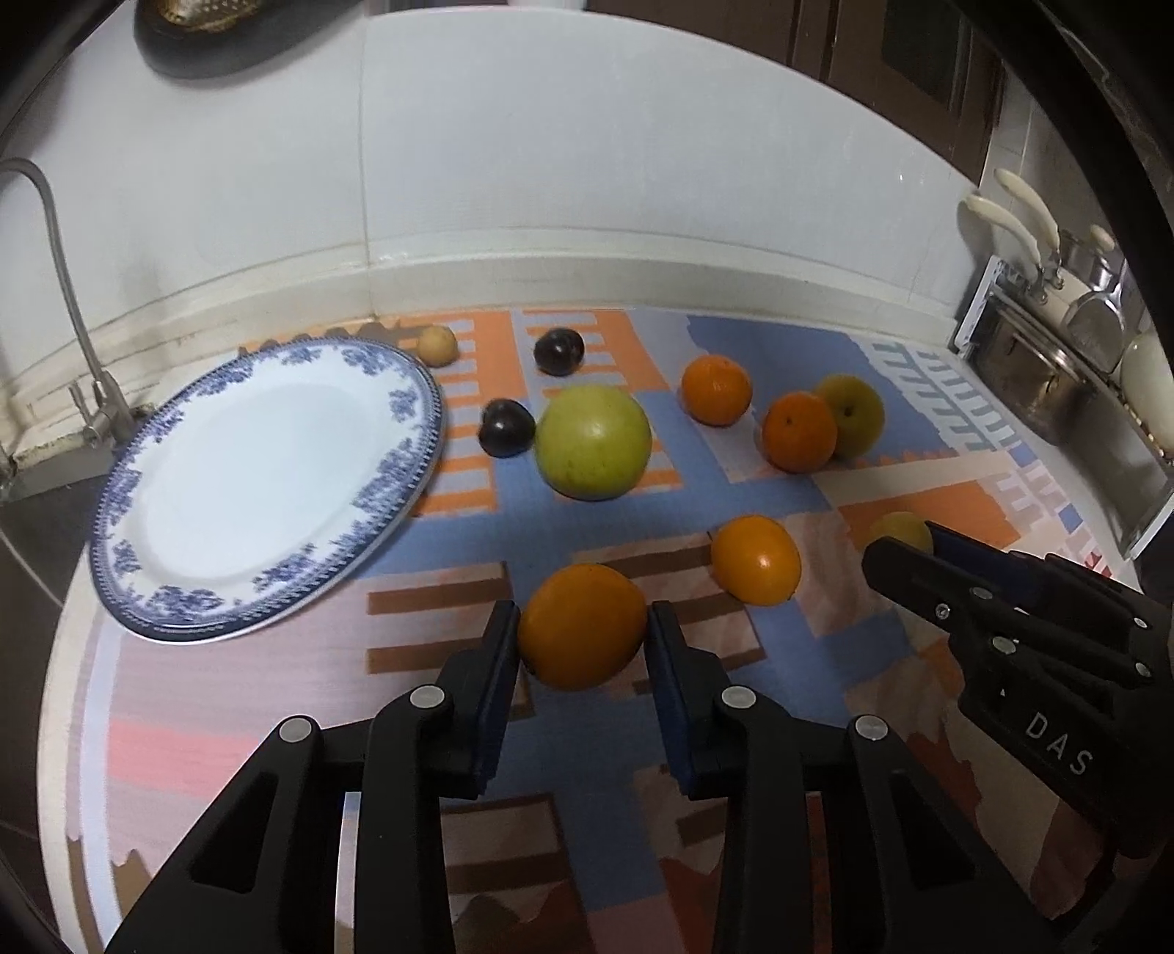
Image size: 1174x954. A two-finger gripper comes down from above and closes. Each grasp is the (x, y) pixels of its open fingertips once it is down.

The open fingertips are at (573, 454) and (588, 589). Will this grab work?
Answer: No

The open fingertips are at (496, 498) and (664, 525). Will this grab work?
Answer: No

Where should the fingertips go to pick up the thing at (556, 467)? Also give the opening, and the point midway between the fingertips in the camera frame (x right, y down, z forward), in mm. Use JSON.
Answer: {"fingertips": [[514, 452], [666, 481]], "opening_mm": 67, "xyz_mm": [3, -14, 193]}

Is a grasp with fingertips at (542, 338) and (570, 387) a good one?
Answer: Yes

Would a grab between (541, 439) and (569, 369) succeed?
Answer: No

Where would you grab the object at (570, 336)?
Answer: [[498, 364], [616, 359]]

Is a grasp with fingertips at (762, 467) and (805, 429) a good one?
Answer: Yes

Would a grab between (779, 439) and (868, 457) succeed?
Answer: No

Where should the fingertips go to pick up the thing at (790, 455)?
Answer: [[766, 409], [803, 495]]

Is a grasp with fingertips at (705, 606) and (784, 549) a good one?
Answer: Yes

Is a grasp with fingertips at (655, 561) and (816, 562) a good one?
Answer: Yes

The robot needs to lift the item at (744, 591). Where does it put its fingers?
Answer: [[688, 533], [808, 619]]

